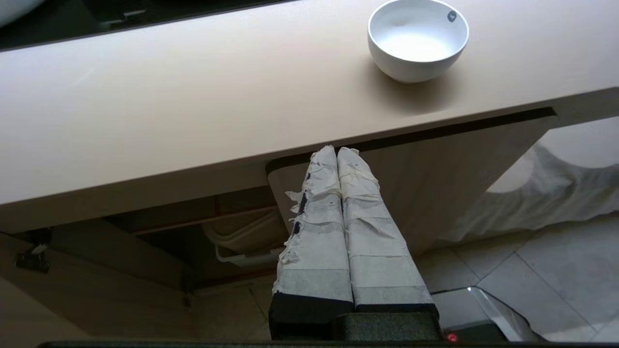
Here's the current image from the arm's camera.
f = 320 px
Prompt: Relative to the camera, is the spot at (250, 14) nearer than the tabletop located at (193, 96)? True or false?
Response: false

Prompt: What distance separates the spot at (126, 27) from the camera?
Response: 46.8 centimeters

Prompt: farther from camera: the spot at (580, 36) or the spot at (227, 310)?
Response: the spot at (227, 310)

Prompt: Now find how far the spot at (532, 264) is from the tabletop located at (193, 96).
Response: 127.6 centimeters

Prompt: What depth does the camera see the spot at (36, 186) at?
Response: 35.2 centimeters

